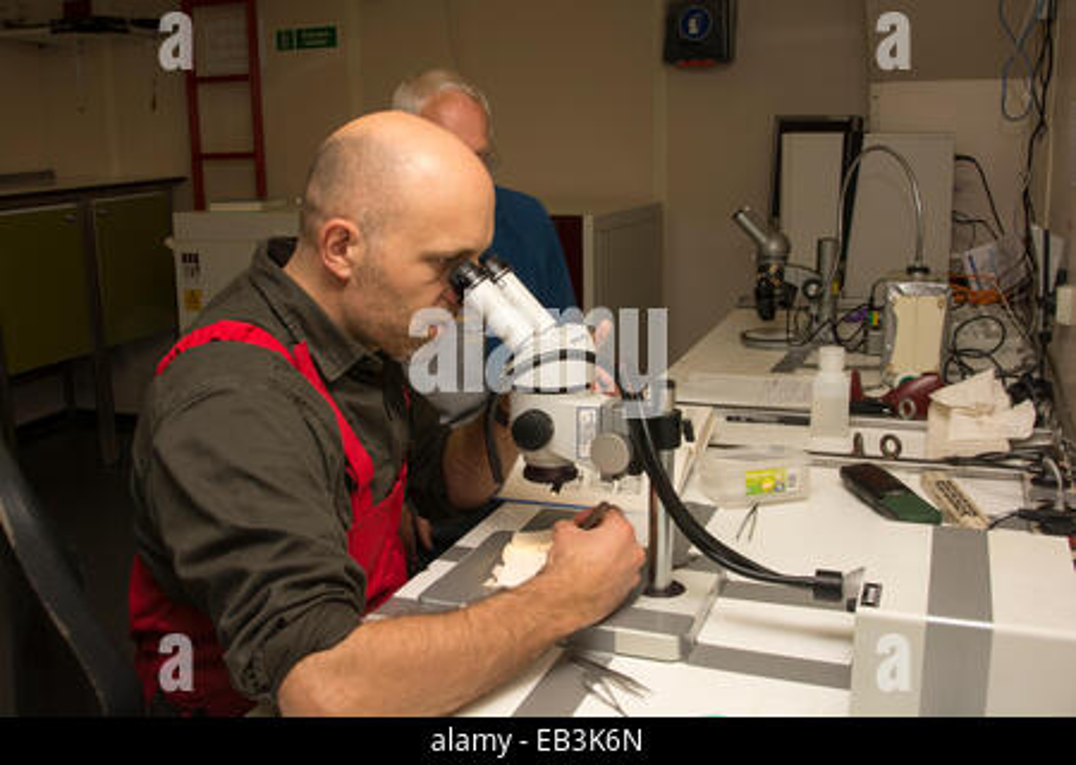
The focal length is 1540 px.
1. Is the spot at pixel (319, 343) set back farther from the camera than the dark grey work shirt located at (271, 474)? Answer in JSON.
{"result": true}
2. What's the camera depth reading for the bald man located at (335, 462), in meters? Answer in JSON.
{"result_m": 1.77}
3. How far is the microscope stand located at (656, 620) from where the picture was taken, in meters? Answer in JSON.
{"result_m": 1.72}
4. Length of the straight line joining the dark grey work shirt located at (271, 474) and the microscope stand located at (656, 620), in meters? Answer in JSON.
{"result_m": 0.46}
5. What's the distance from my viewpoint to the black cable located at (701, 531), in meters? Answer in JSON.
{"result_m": 1.78}
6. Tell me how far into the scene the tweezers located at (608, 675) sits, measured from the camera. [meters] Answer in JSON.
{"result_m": 1.66}
